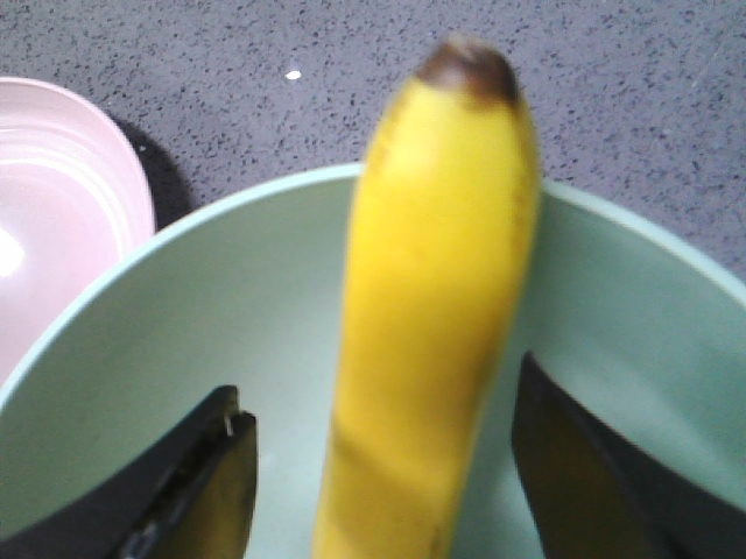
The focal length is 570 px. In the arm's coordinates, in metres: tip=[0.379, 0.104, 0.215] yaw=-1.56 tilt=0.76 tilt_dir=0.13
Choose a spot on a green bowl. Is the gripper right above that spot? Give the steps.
Green bowl: at (631, 317)
Going straight down, the gripper lands at: (390, 430)
Offset right in the picture ≈ 0.060 m
Offset up in the picture ≈ 0.027 m
Picture right, in the arm's axes = (cos(yaw), sin(yaw)) = (cos(-1.56), sin(-1.56)) = (0.011, -1.000)
Picture up, in the arm's axes = (-sin(yaw), cos(yaw)) = (1.000, 0.011)
Move = offset right × picture right + offset up × picture up = 0.060 × (0.011, -1.000) + 0.027 × (1.000, 0.011) = (0.028, -0.060) m
Target = tip + move = (0.379, 0.104) + (0.028, -0.060) = (0.407, 0.044) m
Length of the move = √(0.028² + (-0.060)²) = 0.066 m
Lined up (within 0.02 m)? 0.066 ≥ 0.02, so no
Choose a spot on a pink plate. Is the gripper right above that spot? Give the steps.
Pink plate: at (76, 204)
Going straight down, the gripper lands at: (390, 430)
Offset right in the picture ≈ -0.147 m
Offset up in the picture ≈ 0.112 m
Picture right, in the arm's axes = (cos(yaw), sin(yaw)) = (cos(-1.56), sin(-1.56)) = (0.011, -1.000)
Picture up, in the arm's axes = (-sin(yaw), cos(yaw)) = (1.000, 0.011)
Move = offset right × picture right + offset up × picture up = -0.147 × (0.011, -1.000) + 0.112 × (1.000, 0.011) = (0.110, 0.148) m
Target = tip + move = (0.379, 0.104) + (0.110, 0.148) = (0.489, 0.252) m
Length of the move = √(0.110² + 0.148²) = 0.184 m
Lined up (within 0.02 m)? 0.184 ≥ 0.02, so no
